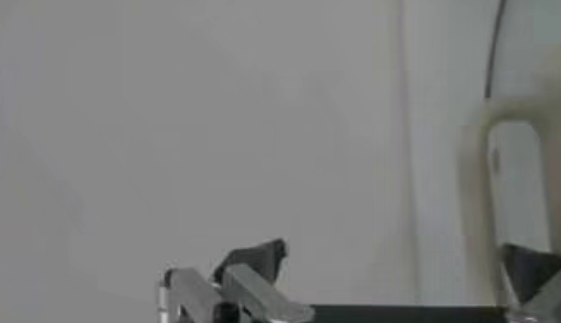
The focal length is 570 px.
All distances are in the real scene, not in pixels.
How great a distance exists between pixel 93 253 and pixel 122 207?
0.158 ft

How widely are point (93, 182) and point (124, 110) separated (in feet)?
0.23

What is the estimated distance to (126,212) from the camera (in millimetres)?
540

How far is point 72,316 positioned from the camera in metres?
0.55

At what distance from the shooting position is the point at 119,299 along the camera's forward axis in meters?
0.55

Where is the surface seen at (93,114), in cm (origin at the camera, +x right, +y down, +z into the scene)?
(-16.3, -4.3, 53.3)

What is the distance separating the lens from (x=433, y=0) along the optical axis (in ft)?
1.34

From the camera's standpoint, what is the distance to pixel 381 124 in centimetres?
52.4

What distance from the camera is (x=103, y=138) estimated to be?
53.4cm

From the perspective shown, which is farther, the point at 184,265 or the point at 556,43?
the point at 184,265

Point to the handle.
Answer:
(536, 167)

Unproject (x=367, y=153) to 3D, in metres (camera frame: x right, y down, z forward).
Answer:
(0.083, -0.007, 0.527)

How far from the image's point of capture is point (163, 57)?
52.6cm

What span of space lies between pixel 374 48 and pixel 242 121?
13.9cm

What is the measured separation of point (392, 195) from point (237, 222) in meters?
0.14

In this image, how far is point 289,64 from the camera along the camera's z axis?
522mm

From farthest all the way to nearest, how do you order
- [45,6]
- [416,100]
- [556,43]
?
1. [45,6]
2. [416,100]
3. [556,43]

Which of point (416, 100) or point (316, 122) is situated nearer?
point (416, 100)
